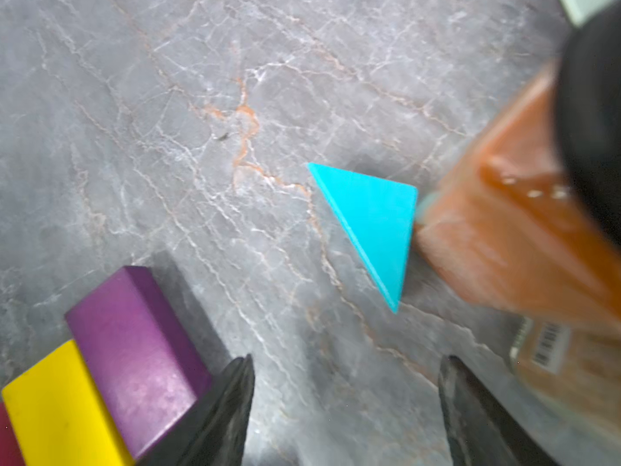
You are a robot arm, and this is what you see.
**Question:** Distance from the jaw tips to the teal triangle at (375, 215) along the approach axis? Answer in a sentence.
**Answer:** The forward distance from the fingertips along the approach axis to the teal triangle at (375, 215) is 2.7 cm.

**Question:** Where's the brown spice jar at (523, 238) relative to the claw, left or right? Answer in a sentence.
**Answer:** Measured against the claw, the brown spice jar at (523, 238) lies right.

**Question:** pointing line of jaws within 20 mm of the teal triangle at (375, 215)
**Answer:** no

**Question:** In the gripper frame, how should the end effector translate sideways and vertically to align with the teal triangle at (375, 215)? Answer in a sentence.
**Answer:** The alignment correction needed for the teal triangle at (375, 215) in the end effector's frame is 1.0 cm to the right and 3.9 cm up.

